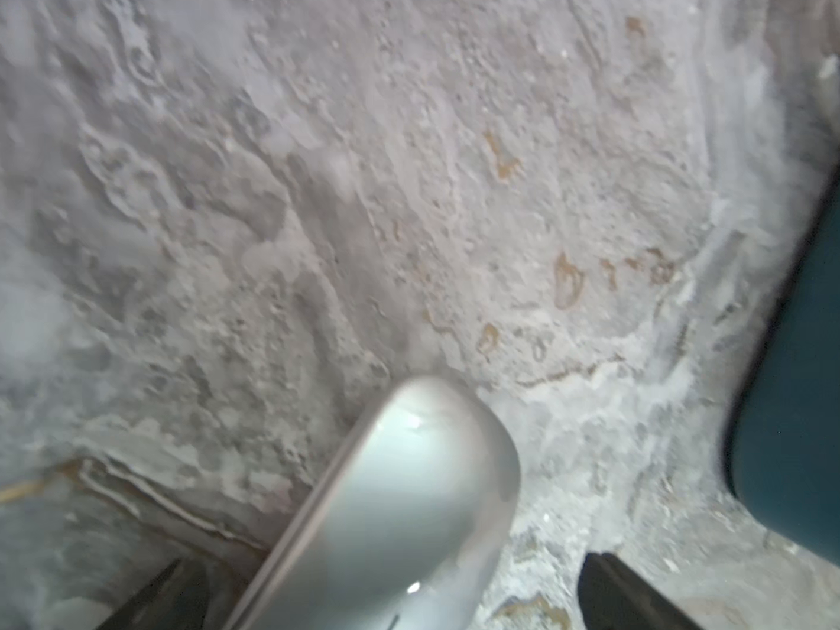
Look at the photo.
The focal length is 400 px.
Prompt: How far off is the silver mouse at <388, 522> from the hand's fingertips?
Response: Measured from the fingertips, the silver mouse at <388, 522> is 0.4 in away.

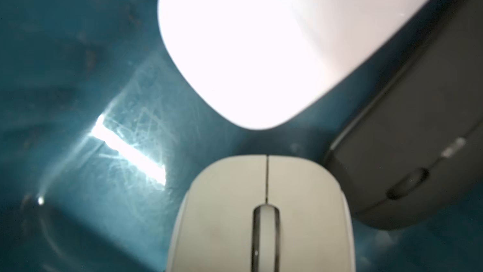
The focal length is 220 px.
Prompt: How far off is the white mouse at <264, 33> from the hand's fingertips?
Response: Measured from the fingertips, the white mouse at <264, 33> is 3.5 in away.

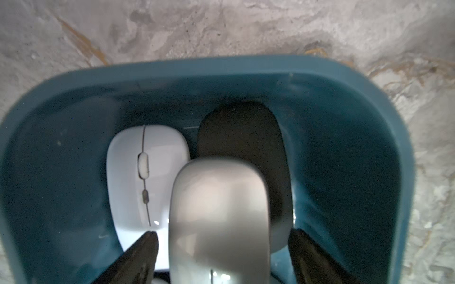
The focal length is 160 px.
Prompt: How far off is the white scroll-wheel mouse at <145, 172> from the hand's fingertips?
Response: Measured from the fingertips, the white scroll-wheel mouse at <145, 172> is 2.3 in away.

